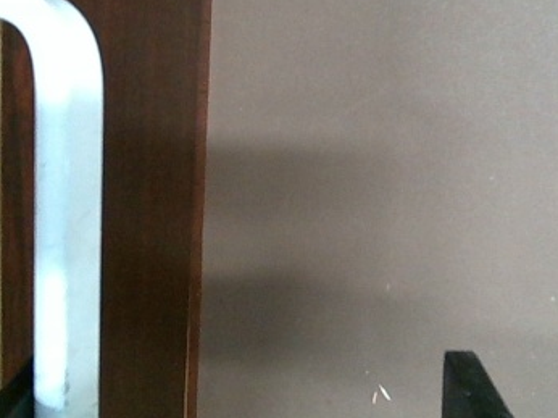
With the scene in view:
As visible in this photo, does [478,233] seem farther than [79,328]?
Yes

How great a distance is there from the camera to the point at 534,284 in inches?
9.70

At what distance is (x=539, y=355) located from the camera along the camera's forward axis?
25.0 centimetres

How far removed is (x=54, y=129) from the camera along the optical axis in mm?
117

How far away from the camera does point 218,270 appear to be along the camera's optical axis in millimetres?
288

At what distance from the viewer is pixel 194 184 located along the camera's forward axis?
0.271m

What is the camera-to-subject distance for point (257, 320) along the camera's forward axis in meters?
0.286

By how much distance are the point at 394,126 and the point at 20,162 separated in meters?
0.149

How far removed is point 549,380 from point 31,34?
0.747 ft

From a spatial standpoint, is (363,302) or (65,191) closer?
(65,191)

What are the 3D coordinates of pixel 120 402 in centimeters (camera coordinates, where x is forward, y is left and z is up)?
(22.6, 5.5, -6.7)

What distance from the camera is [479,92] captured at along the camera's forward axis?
0.240 metres

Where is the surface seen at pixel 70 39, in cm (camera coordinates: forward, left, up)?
(11.7, 4.0, 3.2)

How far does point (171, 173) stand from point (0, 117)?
102mm

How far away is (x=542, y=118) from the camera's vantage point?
0.235 metres

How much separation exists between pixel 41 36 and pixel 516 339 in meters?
0.213

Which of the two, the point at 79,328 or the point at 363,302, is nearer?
the point at 79,328

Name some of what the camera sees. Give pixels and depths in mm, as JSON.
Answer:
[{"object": "white handle", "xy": [68, 236], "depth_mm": 121}, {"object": "drawer", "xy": [126, 157], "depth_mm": 212}]
